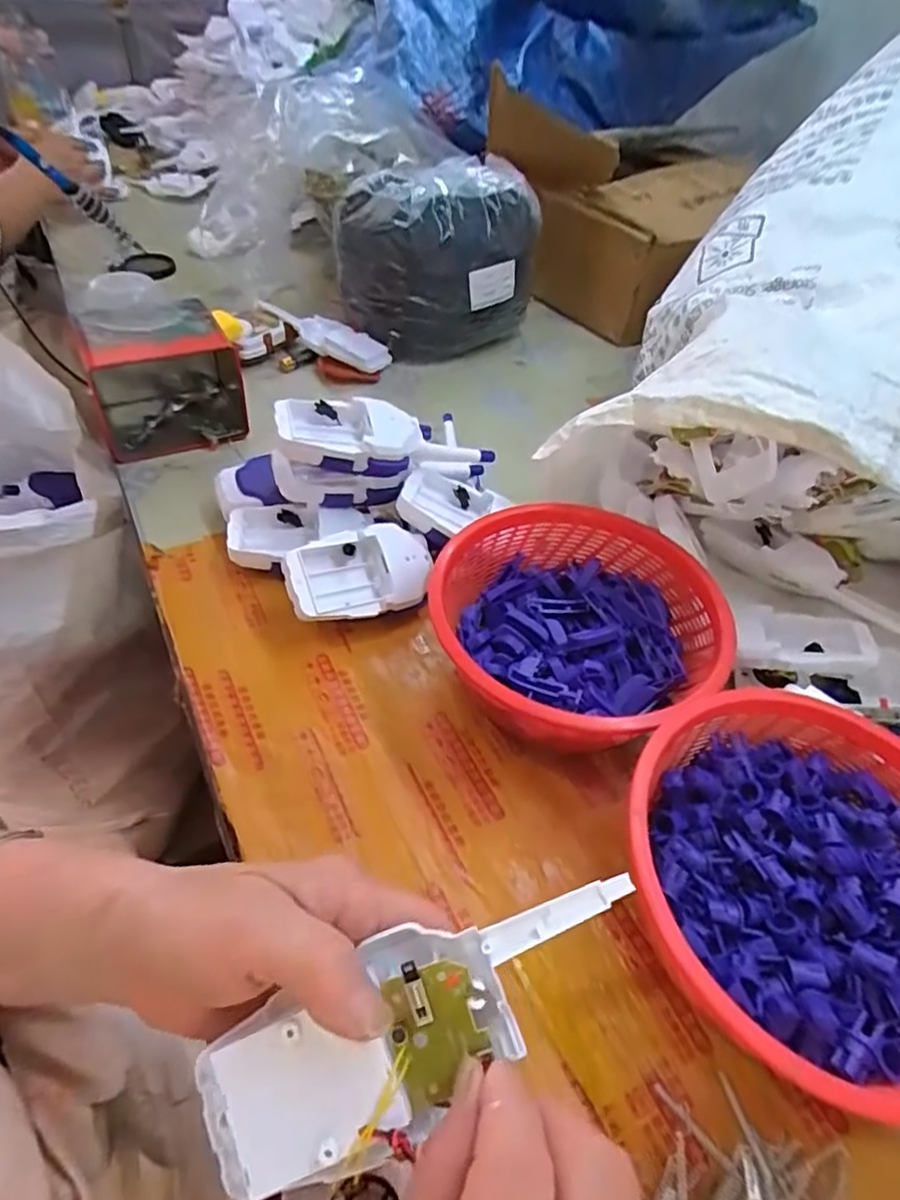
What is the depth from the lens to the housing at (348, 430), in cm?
47.3
